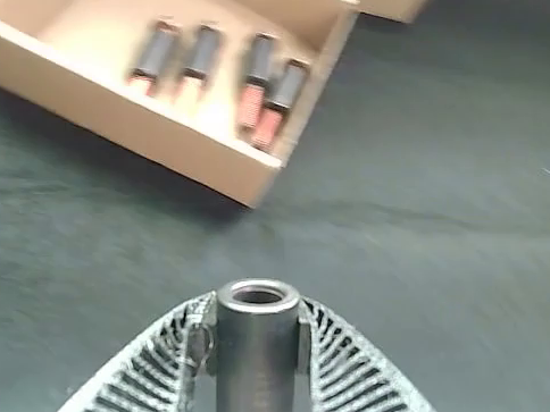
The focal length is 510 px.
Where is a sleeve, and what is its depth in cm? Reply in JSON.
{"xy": [257, 359], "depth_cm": 12.0}
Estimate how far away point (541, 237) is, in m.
0.37
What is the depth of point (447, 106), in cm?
40.2
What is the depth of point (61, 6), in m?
0.30
